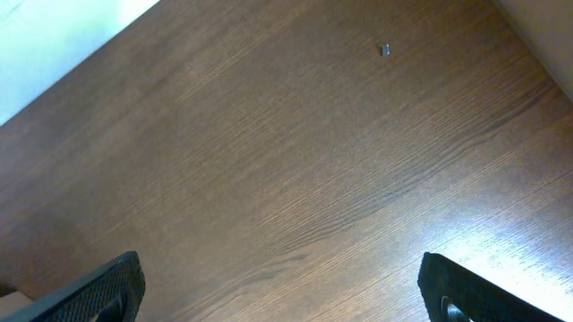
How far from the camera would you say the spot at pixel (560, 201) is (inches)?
The scene depth at the spot at pixel (560, 201) is 13.6 inches.
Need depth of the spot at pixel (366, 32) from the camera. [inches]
The distance between the lens and the spot at pixel (366, 32) is 15.1 inches.
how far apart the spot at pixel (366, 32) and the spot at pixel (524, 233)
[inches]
The distance of the spot at pixel (366, 32) from the spot at pixel (524, 233) is about 12.6 inches.
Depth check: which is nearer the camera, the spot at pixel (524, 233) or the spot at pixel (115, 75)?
The spot at pixel (524, 233) and the spot at pixel (115, 75) differ in depth, and the closer of them is the spot at pixel (524, 233).
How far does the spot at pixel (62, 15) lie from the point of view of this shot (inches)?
The depth of the spot at pixel (62, 15) is 14.3 inches.
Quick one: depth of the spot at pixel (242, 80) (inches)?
The camera sees the spot at pixel (242, 80) at a depth of 16.0 inches.
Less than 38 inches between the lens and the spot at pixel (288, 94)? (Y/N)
Y
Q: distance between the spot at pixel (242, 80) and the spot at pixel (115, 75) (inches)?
The real-world distance between the spot at pixel (242, 80) and the spot at pixel (115, 75) is approximately 7.8 inches.
